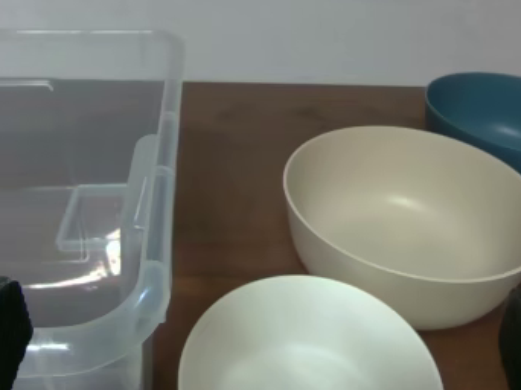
Which lateral direction in the image, right or left, should the small white bowl at 302,351 be shifted to align with the gripper? -> left
Would going 20 centimeters forward take the gripper's fingertips beyond the small white bowl at 302,351? Answer yes or no. -> yes
